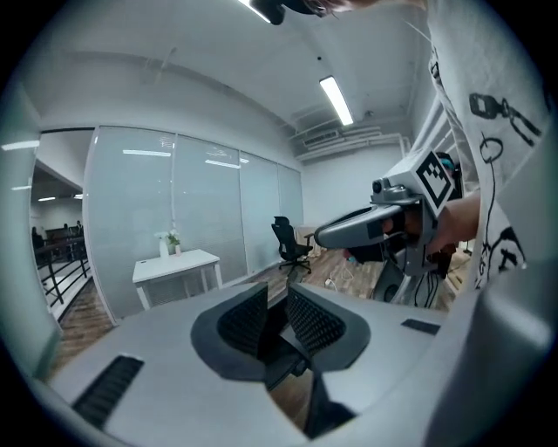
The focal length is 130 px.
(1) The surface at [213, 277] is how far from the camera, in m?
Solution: Roughly 1.673 m
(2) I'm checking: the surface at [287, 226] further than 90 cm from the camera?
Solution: Yes
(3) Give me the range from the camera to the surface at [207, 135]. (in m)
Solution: Roughly 1.635 m
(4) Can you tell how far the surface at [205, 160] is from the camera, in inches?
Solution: Roughly 65.2 in
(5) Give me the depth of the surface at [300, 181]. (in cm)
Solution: Roughly 366.1 cm
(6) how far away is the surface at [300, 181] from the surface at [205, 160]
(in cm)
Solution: Roughly 262.1 cm
